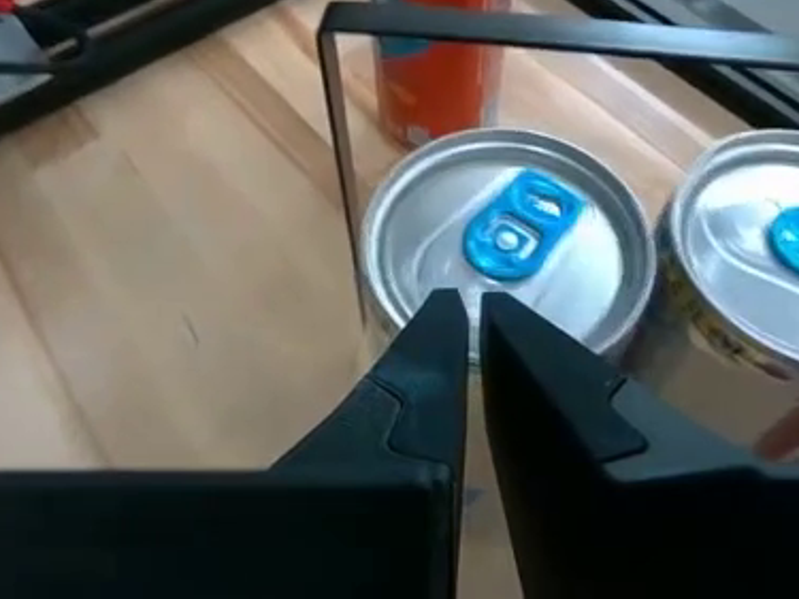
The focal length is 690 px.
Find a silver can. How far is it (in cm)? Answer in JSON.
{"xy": [501, 214], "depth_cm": 12.8}
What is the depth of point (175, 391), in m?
0.29
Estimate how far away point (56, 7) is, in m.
0.41
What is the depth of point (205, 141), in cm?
37.5
